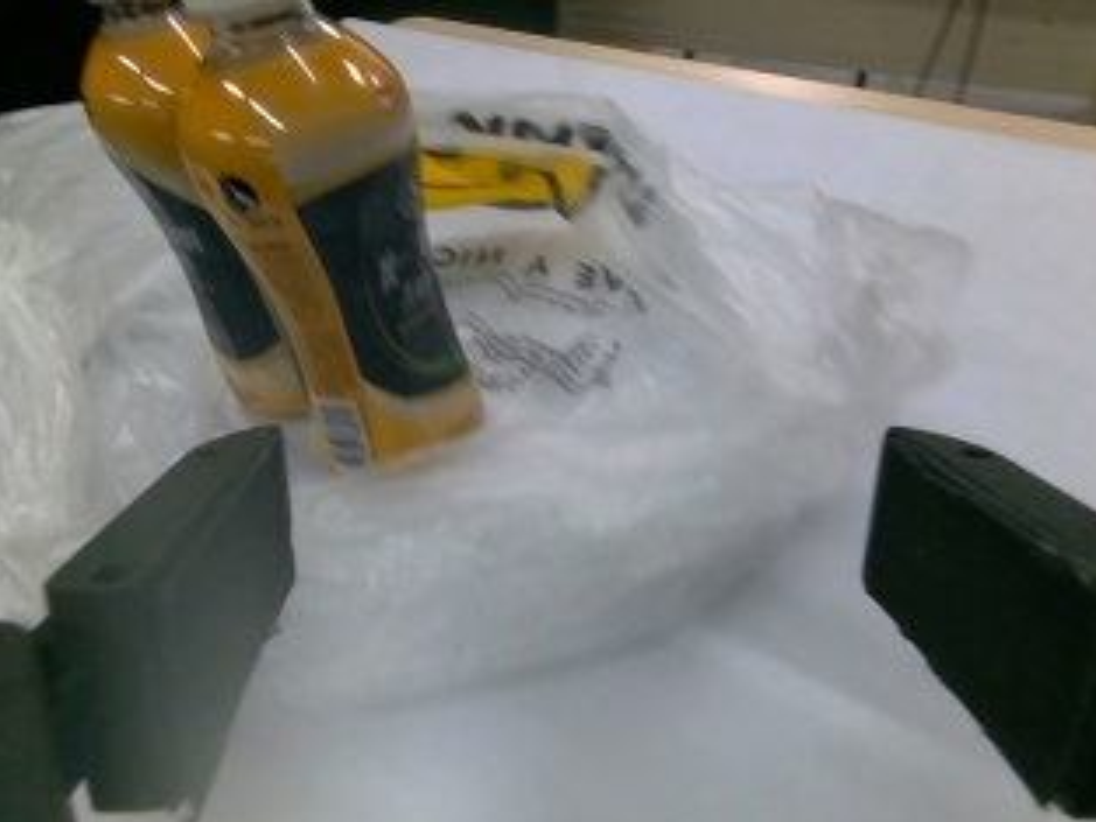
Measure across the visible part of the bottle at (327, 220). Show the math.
Real size: about 4.7 cm
Endpoints: (237, 242), (417, 199)
Size in the image = sqrt((417 - 237)^2 + (242 - 199)^2) = 185 px
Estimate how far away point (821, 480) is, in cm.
23.7
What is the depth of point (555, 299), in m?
0.312
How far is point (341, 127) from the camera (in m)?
0.175
